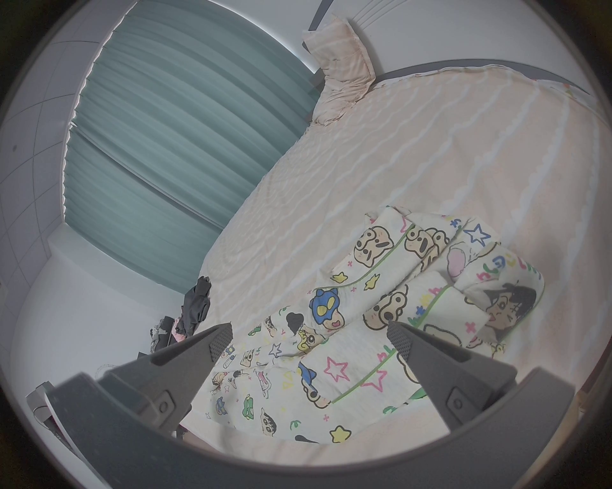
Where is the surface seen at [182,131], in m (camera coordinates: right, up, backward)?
(-1.068, 0.986, -1.036)

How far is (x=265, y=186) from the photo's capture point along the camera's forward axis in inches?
37.00

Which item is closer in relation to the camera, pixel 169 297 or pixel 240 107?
pixel 240 107

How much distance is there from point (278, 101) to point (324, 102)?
70.2 centimetres

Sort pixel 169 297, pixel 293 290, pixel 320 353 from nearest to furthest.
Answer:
pixel 320 353, pixel 293 290, pixel 169 297

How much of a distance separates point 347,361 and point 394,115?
512 millimetres

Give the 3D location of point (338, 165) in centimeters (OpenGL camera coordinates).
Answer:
(8.5, 20.3, -39.3)

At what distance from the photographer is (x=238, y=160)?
132.6cm

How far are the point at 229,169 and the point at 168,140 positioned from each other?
0.652 metres

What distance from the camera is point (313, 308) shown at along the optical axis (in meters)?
0.186

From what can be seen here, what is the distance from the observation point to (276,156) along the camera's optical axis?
4.508ft

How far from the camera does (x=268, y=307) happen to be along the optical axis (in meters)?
0.320

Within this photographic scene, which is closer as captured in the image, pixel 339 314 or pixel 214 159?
pixel 339 314

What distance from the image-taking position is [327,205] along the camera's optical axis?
0.340 meters

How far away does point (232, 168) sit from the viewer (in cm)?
135.7

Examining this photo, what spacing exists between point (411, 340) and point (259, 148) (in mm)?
1596

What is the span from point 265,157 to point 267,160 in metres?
0.038

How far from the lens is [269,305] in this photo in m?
0.322

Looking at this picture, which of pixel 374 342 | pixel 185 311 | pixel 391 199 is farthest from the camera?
pixel 185 311

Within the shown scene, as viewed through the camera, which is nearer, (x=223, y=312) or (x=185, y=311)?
(x=223, y=312)

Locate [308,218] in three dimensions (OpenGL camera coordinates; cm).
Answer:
(0.6, 6.0, -37.3)

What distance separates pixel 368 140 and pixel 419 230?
31.2 centimetres

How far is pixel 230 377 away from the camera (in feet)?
0.850
